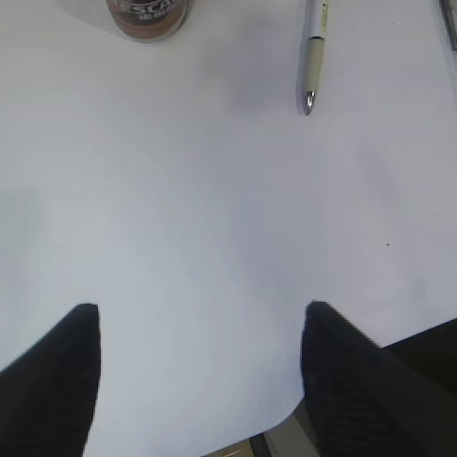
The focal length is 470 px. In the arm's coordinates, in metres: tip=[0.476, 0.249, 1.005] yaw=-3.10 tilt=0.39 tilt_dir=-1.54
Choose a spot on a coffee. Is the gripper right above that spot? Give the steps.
Coffee: pixel (146, 19)
Going straight down, the gripper lands at: (195, 262)
Gap right in the image ≈ -0.032 m
Gap up in the image ≈ 0.159 m
Image right, in the arm's axes = (cos(yaw), sin(yaw)) = (cos(-3.10), sin(-3.10)) = (-0.999, -0.042)
Image up, in the arm's axes = (-sin(yaw), cos(yaw)) = (0.042, -0.999)
Move = gap right · image right + gap up · image up = -0.032 · (-0.999, -0.042) + 0.159 · (0.042, -0.999) = (0.039, -0.157) m
Target = tip + move = (0.476, 0.249) + (0.039, -0.157) = (0.515, 0.092) m
Length of the move = √(0.039² + (-0.157)²) = 0.162 m
Lined up (within 0.02 m)? 0.162 ≥ 0.02, so no
